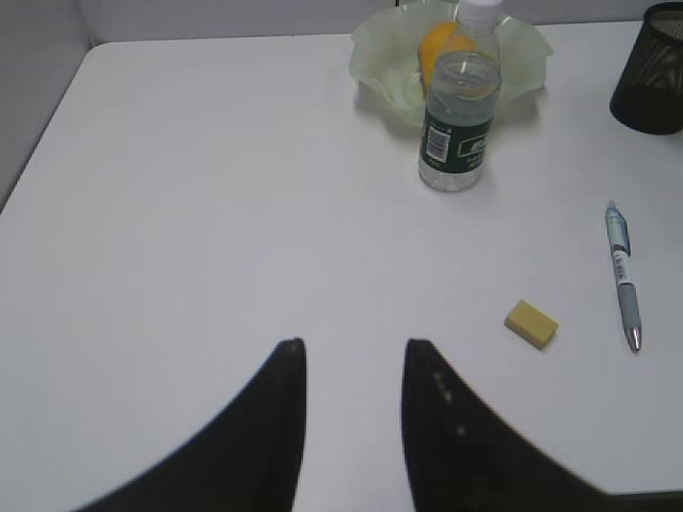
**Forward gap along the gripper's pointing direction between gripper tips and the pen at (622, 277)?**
roughly 28 centimetres

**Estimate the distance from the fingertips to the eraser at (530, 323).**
roughly 30 centimetres

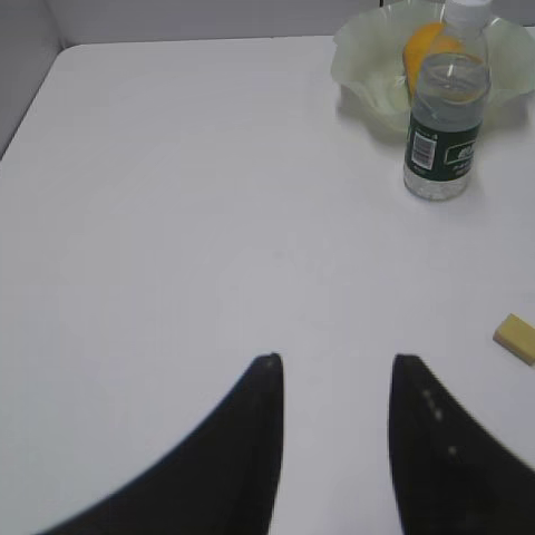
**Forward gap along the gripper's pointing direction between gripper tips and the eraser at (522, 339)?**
roughly 24 centimetres

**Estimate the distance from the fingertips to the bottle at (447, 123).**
roughly 35 centimetres

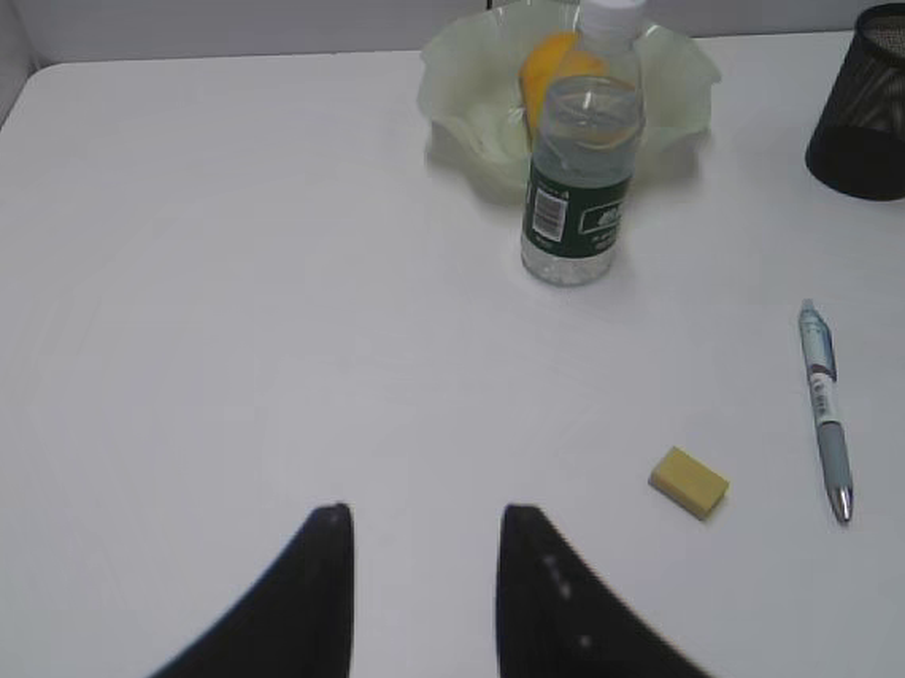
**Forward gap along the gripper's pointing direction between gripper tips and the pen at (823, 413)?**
roughly 28 centimetres

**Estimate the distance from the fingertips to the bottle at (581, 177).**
roughly 35 centimetres

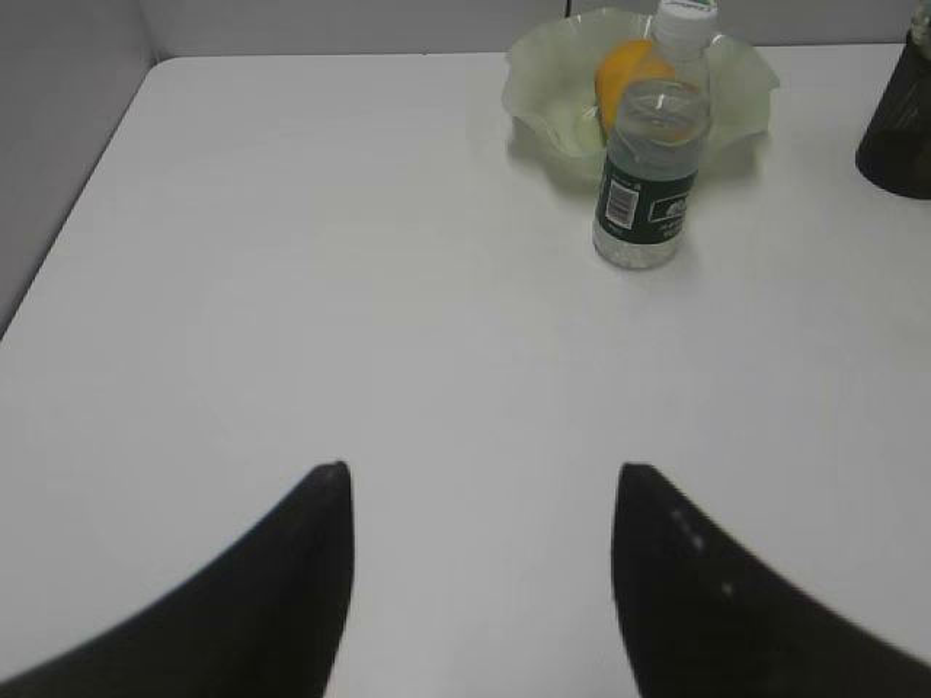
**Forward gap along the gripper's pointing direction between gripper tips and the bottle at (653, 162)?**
roughly 33 centimetres

